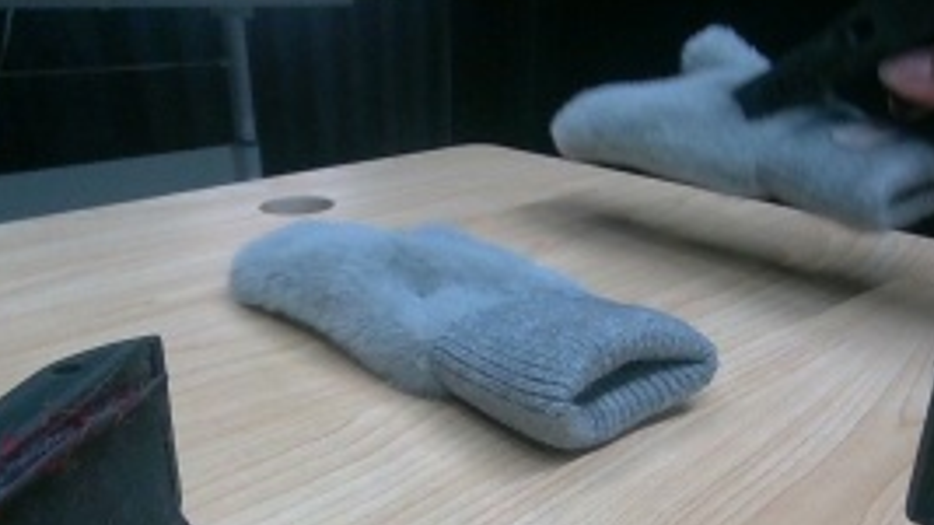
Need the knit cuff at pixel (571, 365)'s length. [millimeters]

87

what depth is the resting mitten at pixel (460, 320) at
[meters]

0.269

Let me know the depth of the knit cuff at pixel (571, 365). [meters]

0.237

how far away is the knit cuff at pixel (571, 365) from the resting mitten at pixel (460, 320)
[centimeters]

5.0

